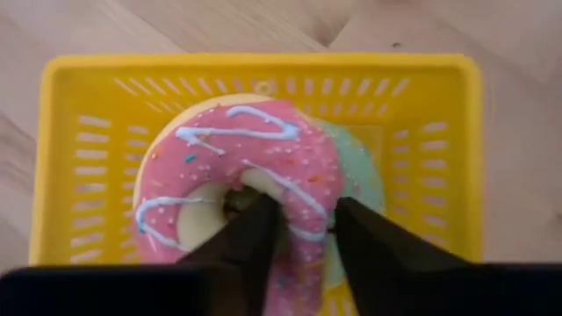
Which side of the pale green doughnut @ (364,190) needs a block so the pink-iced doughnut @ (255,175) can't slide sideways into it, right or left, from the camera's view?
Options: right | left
left
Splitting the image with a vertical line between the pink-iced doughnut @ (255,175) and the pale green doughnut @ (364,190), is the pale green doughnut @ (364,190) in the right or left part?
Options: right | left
right
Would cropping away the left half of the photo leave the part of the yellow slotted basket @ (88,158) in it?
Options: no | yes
no
